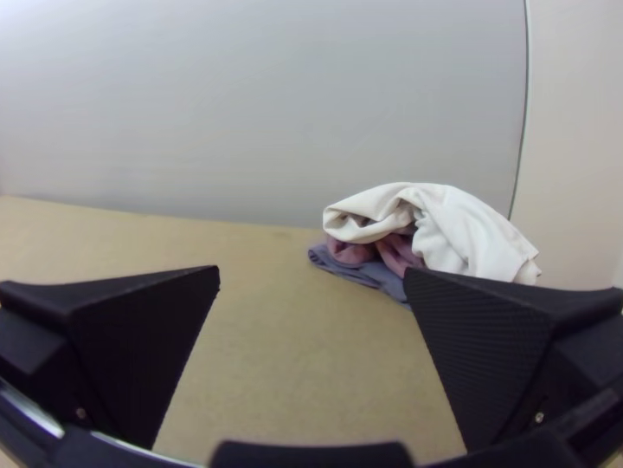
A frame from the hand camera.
Of the point at (510, 296) and the point at (465, 39), the one sitting further away is the point at (465, 39).
From the viewpoint of this photo, the point at (322, 193) is 62 cm away.
Looking through the camera, the point at (240, 49) is about 50 cm away.
The distance from the camera to the point at (201, 172) comes out to 58 cm.
In this image, the depth of the point at (359, 419) is roughly 20 cm.
